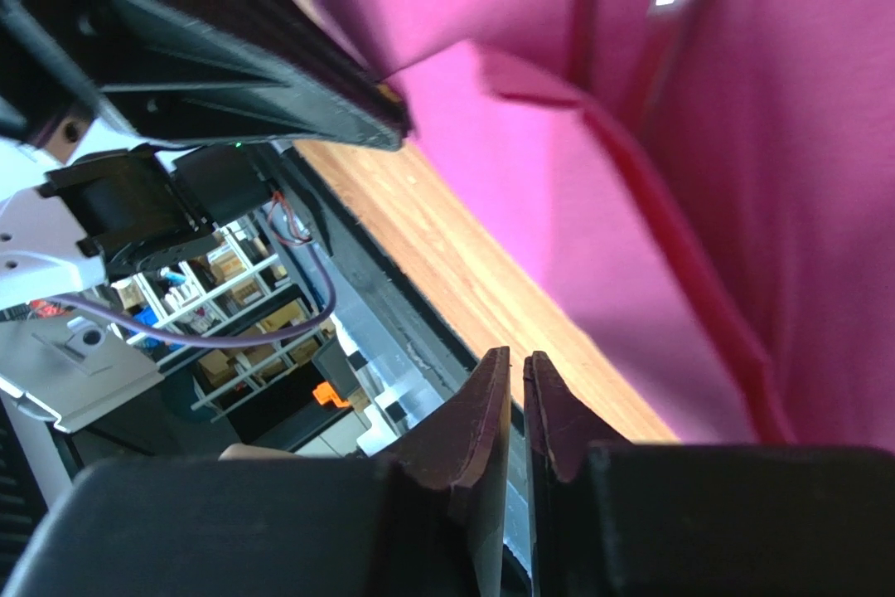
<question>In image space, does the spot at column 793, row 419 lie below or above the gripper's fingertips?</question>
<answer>below</answer>
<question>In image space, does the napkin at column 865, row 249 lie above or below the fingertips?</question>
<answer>above</answer>
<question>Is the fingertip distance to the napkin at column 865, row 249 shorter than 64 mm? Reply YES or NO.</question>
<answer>NO</answer>
